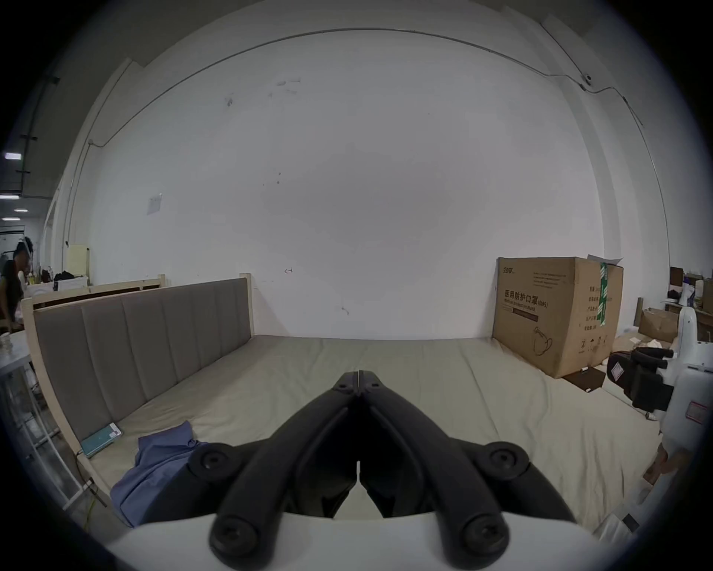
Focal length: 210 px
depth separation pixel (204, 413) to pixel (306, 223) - 732 mm
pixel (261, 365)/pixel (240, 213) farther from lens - pixel (240, 213)
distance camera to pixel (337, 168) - 1139 mm
